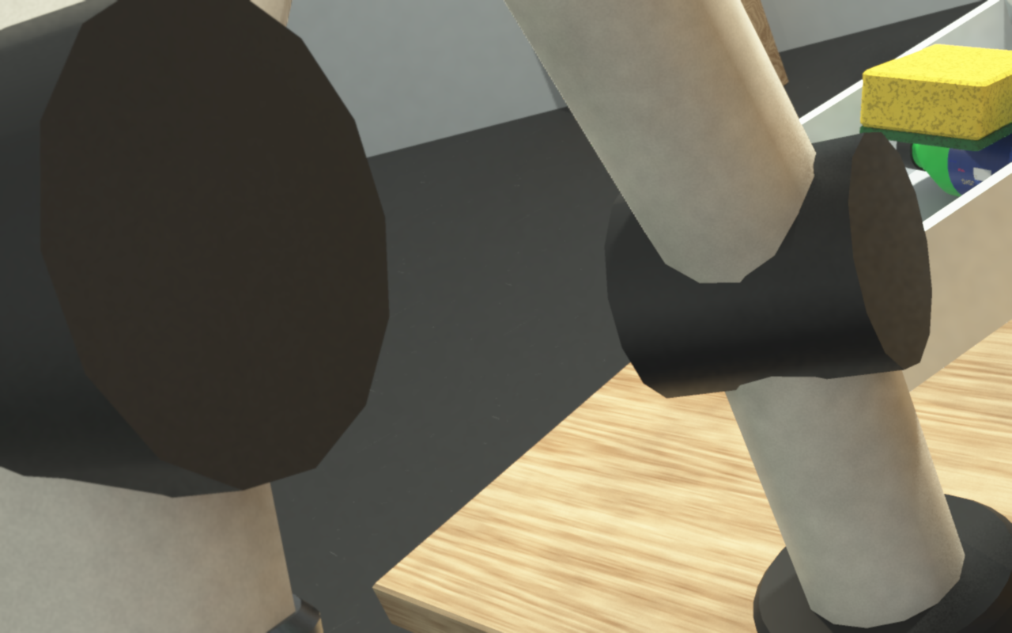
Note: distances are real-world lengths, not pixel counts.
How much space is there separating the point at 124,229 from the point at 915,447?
424 millimetres

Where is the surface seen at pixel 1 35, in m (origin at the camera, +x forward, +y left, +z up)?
(0.270, 0.085, 0.048)

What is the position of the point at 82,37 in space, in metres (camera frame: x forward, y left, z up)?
(0.244, 0.065, 0.043)

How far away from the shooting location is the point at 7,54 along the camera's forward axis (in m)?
0.252

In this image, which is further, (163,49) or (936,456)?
(936,456)

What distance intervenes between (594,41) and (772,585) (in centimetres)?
28.3

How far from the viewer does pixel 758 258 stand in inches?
21.58

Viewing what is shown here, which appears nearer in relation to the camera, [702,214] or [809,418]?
[702,214]

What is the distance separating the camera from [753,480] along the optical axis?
0.812 meters

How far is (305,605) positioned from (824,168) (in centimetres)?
30.8

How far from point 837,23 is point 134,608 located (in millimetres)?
3435

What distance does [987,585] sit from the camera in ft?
2.036

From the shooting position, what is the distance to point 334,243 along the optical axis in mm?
290

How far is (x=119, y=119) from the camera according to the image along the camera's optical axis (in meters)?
0.248

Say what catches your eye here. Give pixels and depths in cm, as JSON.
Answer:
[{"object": "sponge", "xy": [941, 97], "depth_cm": 86.7}]

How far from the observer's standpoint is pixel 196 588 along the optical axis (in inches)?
10.66

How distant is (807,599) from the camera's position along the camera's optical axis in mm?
647

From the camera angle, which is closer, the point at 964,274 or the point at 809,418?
the point at 809,418
